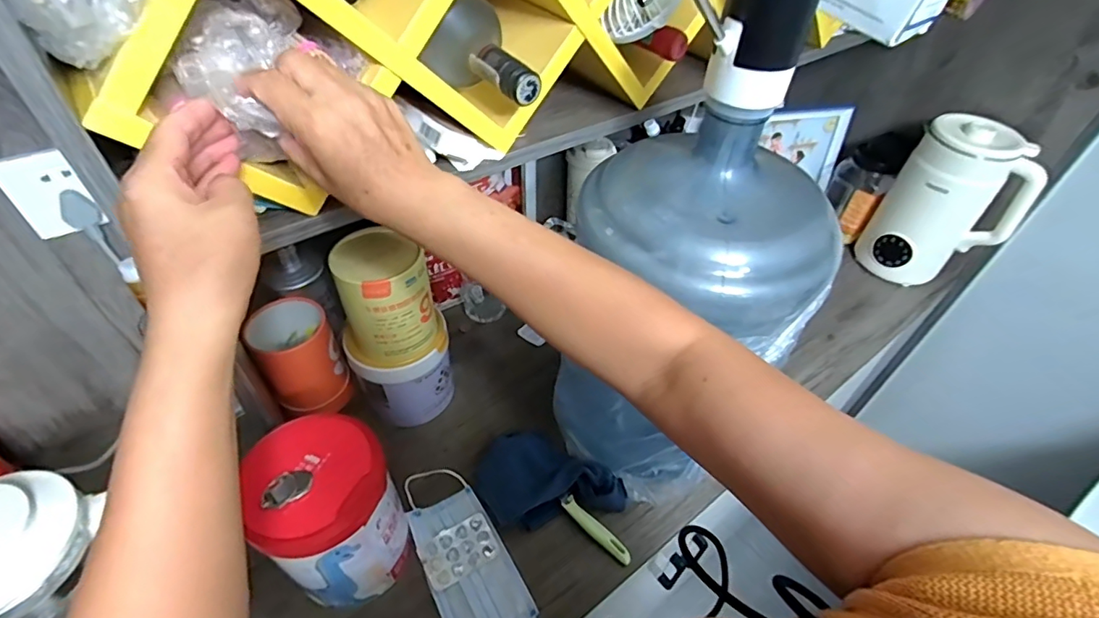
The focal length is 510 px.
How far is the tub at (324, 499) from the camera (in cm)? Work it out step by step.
Edges: (324, 414), (324, 606)
Physical size: about 19.7 cm
Size in the image = 606 - 414 = 192 px
Depth = focal length * physical size / size in the image = 510 * 19.7 / 192 = 52.3 cm
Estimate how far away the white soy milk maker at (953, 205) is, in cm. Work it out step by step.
Edges: (1004, 124), (904, 286)
Physical size: about 33.2 cm
Size in the image = sqrt((1004 - 904)^2 + (286 - 124)^2) = 190 px
Depth = focal length * physical size / size in the image = 510 * 33.2 / 190 = 89.1 cm
